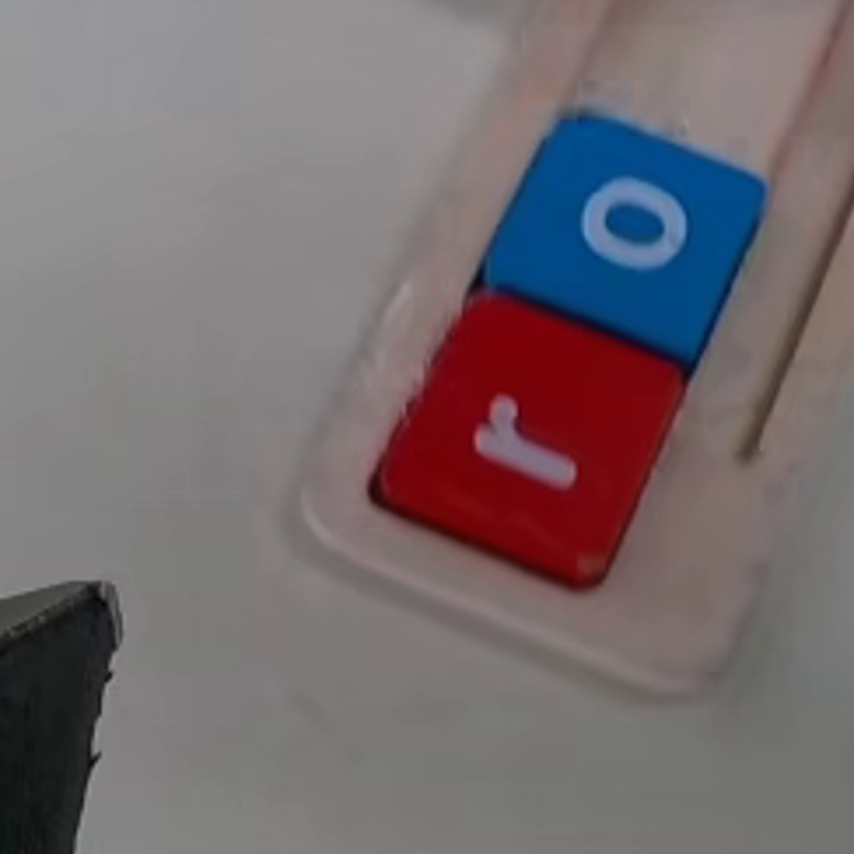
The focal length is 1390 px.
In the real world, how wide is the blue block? about 3.1cm
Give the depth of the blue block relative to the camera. about 18.6cm
